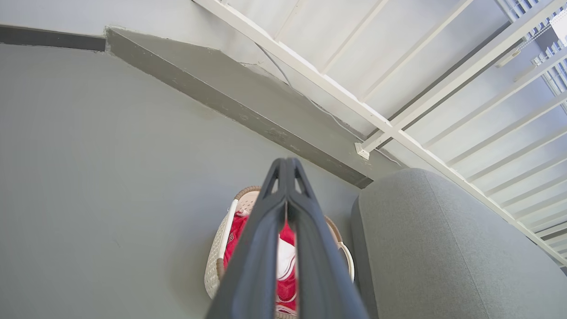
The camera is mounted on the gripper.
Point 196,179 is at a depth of 23 inches.
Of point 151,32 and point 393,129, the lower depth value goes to point 151,32.
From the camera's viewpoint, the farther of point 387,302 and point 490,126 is point 490,126.
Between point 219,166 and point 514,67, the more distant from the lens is point 514,67.
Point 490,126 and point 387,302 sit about 36 inches from each other.
